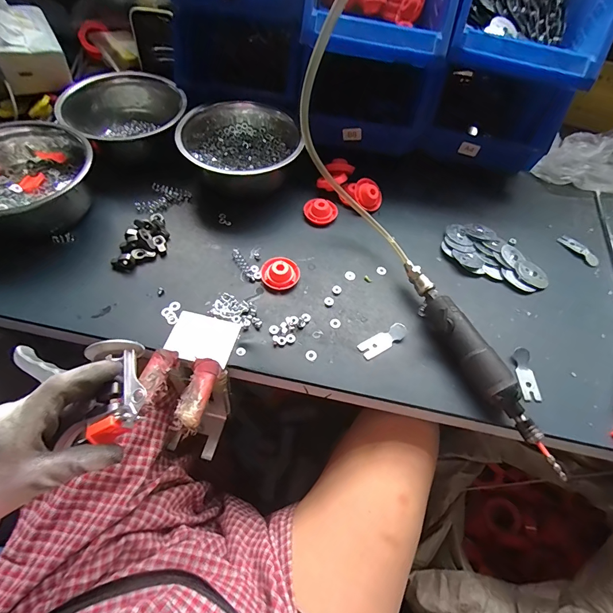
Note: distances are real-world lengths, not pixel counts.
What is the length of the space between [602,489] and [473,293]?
0.348 metres

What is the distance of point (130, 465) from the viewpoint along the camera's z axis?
1.265ft

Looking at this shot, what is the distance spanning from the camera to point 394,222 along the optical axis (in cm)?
54.0

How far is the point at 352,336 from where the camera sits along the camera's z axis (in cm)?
43.1

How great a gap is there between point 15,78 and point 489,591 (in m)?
0.998

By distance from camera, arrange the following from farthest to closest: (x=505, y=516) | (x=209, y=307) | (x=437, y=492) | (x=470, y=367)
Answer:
(x=505, y=516)
(x=437, y=492)
(x=209, y=307)
(x=470, y=367)

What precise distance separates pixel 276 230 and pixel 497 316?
32.5 cm

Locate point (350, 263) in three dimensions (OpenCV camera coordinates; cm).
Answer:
(6.2, -6.1, 49.3)

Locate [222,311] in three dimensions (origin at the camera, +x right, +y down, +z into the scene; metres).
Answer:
(-0.102, 0.007, 0.430)

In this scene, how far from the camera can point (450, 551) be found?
53.1 cm

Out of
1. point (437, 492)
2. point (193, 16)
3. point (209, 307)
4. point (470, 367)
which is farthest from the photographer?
point (437, 492)

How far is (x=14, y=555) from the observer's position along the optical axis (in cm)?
34.3

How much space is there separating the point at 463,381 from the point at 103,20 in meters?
0.852

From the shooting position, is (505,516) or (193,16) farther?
(505,516)

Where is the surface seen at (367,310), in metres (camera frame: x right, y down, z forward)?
(0.079, 0.006, 0.452)

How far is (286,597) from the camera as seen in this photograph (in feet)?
1.193

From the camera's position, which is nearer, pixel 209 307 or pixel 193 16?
pixel 209 307

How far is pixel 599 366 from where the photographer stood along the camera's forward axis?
431mm

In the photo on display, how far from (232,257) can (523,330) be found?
39.6 cm

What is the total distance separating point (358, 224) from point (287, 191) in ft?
0.394

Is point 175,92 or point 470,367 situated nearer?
point 470,367

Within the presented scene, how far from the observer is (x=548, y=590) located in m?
0.516

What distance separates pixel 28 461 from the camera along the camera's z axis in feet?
0.811
